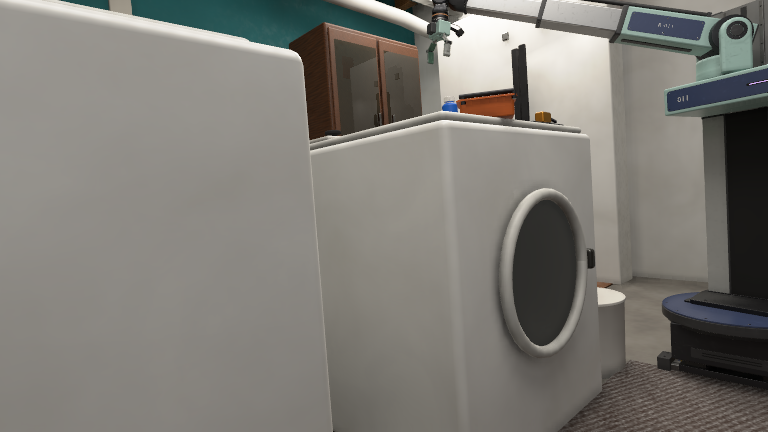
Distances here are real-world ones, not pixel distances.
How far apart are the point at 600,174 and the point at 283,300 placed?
9.169ft

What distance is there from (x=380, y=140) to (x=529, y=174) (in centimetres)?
39.5

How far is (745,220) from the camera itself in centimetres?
147.0

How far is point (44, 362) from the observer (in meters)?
0.37

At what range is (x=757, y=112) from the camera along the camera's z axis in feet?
4.64

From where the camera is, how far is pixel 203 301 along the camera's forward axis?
0.46 m

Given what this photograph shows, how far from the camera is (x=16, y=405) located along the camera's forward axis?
35.8cm

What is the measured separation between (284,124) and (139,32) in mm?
174

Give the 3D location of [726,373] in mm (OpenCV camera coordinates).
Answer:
(1095, 504, 1365)

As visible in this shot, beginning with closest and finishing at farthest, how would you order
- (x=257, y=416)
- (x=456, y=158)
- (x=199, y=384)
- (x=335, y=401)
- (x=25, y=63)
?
(x=25, y=63) → (x=199, y=384) → (x=257, y=416) → (x=456, y=158) → (x=335, y=401)

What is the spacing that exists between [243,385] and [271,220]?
19.3cm

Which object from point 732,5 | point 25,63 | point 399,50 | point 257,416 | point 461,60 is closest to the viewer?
point 25,63

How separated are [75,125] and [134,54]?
9.1 centimetres

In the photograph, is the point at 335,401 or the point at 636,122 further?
the point at 636,122

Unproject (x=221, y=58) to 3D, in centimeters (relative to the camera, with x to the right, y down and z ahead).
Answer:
(-18.3, -17.7, 47.9)

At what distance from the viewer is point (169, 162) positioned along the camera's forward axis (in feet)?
1.45

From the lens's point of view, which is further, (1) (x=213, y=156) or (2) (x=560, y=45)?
(2) (x=560, y=45)

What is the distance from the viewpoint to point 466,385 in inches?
35.61

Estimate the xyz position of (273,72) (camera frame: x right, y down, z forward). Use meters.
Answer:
(-0.135, -0.176, 0.522)

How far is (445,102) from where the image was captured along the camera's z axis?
48.07 inches

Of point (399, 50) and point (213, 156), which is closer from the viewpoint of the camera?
point (213, 156)

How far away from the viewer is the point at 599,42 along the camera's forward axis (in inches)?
108.40

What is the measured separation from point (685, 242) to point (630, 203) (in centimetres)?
41.2
